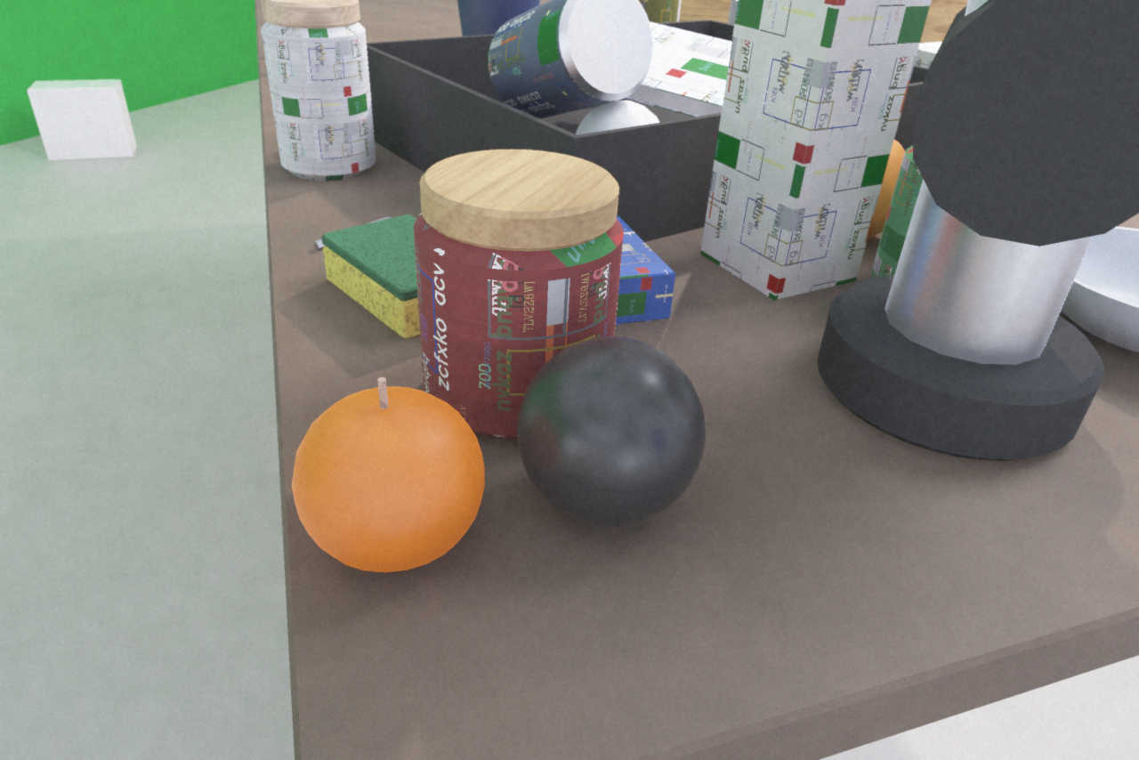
The image puts the ball at (610, 431) at a depth of 0.248 metres.
The image puts the spot at (973, 270) at a depth of 0.314 metres.
The image puts the jar at (319, 87) at a depth of 0.542 metres.
The image puts the spot at (94, 58) at a depth of 2.954 metres.
The image puts the spot at (278, 545) at a depth of 1.204 metres.
